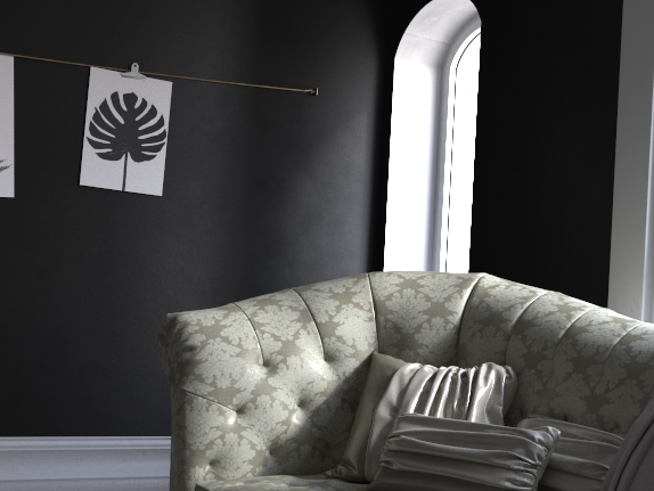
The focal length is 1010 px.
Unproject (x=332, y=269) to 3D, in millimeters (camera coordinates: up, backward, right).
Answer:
(-131, -5455, 29)

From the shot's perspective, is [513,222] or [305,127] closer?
[513,222]

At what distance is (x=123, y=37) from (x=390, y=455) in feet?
9.75

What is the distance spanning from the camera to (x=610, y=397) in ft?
9.10

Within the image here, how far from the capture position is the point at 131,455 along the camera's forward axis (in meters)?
4.91

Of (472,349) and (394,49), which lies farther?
(394,49)

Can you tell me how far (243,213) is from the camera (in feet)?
17.2

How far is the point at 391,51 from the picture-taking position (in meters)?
5.62

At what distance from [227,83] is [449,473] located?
123 inches

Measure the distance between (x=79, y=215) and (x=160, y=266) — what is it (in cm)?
46

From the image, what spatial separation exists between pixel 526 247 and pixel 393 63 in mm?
1666

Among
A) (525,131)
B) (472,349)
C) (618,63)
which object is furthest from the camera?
(525,131)

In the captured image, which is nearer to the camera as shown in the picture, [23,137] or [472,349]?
[472,349]

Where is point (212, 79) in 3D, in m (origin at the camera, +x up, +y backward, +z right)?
(0.84, -5.21, -0.58)

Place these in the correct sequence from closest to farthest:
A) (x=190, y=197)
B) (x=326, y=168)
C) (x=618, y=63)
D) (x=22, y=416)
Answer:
(x=618, y=63) → (x=22, y=416) → (x=190, y=197) → (x=326, y=168)

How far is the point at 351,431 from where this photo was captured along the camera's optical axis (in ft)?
10.4

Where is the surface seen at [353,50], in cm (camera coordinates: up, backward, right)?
(105, -558, 15)

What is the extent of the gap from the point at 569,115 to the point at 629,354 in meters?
1.60

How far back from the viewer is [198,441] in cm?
313

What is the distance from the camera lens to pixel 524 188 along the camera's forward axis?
4402 mm

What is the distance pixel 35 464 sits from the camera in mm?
4717

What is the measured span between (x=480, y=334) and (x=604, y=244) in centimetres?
89

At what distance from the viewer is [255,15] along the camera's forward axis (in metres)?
5.34
